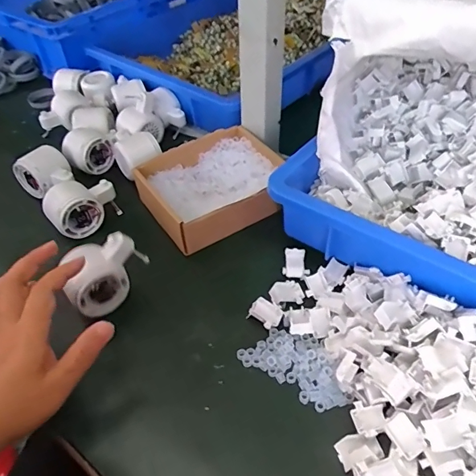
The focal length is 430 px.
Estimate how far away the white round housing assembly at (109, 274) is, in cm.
43.8
